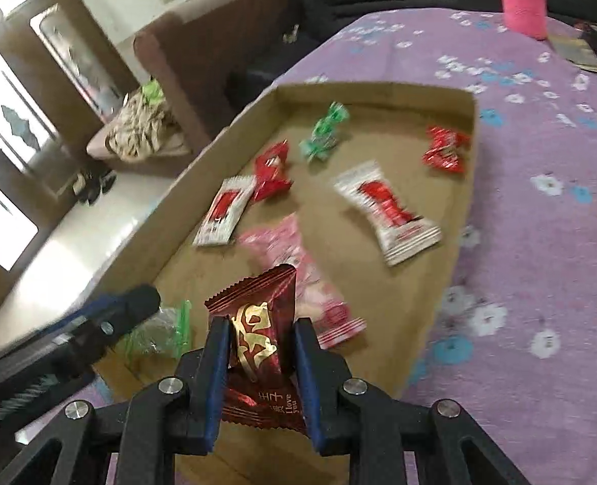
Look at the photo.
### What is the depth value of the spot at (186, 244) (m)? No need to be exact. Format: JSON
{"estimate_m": 0.25}

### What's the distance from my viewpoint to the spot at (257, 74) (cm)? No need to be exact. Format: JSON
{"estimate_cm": 115}

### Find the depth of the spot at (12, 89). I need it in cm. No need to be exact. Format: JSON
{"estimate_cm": 157}

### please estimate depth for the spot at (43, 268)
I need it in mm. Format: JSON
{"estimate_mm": 1936}

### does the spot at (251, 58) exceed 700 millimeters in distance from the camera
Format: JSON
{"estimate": true}

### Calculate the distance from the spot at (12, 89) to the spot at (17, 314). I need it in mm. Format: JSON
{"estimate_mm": 1945}

